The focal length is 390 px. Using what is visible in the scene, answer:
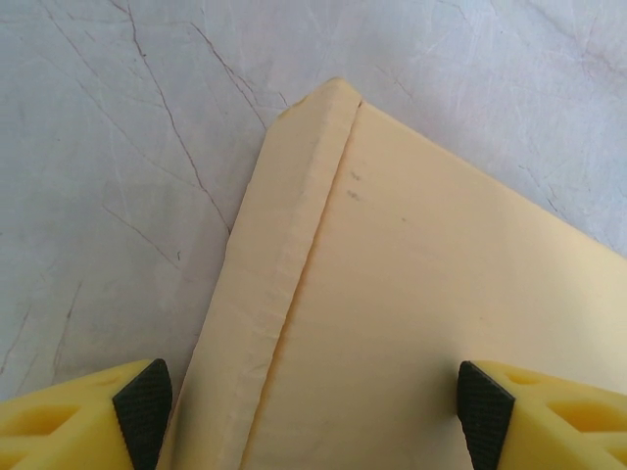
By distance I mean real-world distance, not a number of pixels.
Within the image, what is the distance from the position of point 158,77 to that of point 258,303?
0.208ft

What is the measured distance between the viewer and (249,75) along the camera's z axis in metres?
0.11

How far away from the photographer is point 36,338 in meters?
0.09

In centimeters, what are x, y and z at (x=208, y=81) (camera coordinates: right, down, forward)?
(-2.6, -4.1, 10.1)

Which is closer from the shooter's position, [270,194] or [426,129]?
[270,194]

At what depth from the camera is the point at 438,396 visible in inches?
3.76

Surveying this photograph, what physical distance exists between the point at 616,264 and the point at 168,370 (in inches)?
5.98

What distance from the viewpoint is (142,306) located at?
9.6cm

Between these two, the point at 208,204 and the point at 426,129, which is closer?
the point at 208,204

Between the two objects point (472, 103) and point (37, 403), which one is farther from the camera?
point (472, 103)

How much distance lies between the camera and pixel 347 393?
8.3 cm

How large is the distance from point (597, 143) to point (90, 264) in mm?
216

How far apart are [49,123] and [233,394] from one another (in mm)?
72

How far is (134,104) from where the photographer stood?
94mm

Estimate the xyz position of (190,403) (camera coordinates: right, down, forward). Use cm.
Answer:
(-2.7, 3.9, 9.0)

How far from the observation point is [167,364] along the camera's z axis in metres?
0.10

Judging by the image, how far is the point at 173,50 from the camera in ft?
0.32

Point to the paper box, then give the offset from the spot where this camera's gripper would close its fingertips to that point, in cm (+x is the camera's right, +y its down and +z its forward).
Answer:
(421, 294), offset (2.7, -2.1, 0.0)
